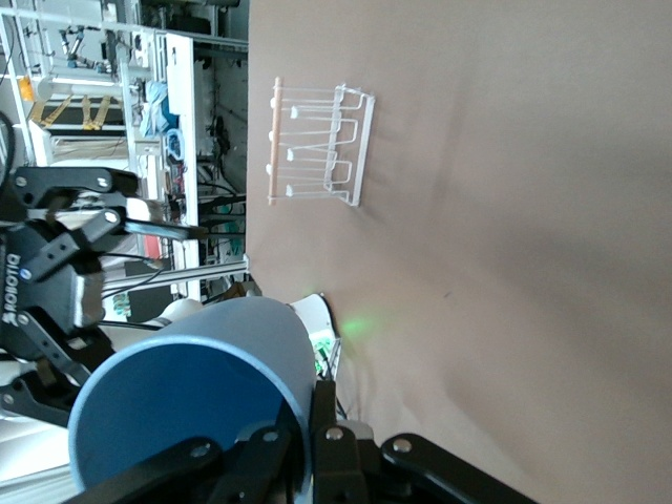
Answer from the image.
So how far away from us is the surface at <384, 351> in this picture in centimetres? 89.8 cm
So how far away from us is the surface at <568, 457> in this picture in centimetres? 53.4 cm
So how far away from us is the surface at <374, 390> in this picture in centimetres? 95.3 cm
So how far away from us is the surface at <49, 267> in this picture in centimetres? 31.6 cm
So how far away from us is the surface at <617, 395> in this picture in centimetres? 47.0 cm
